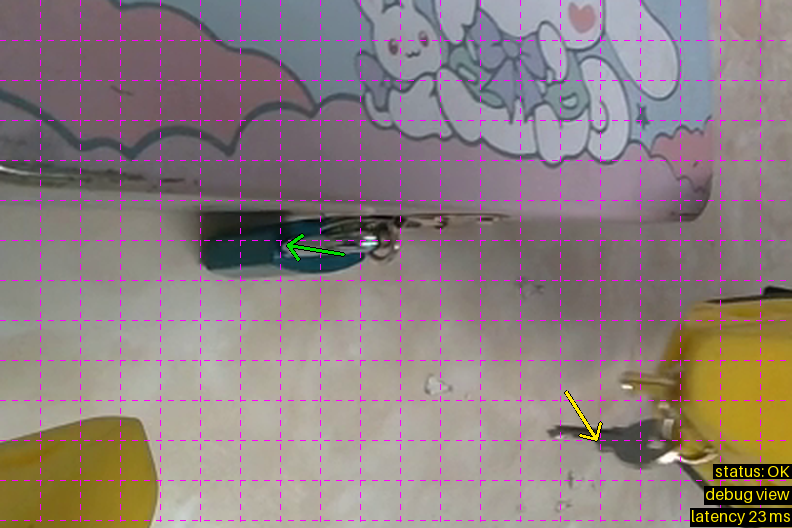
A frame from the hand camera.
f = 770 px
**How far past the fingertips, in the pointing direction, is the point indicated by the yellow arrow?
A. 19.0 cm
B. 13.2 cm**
B

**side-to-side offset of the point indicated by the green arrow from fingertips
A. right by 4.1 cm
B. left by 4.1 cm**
B

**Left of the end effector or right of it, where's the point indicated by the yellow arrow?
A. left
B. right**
B

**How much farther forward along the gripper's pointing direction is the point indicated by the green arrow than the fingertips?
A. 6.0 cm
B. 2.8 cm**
A

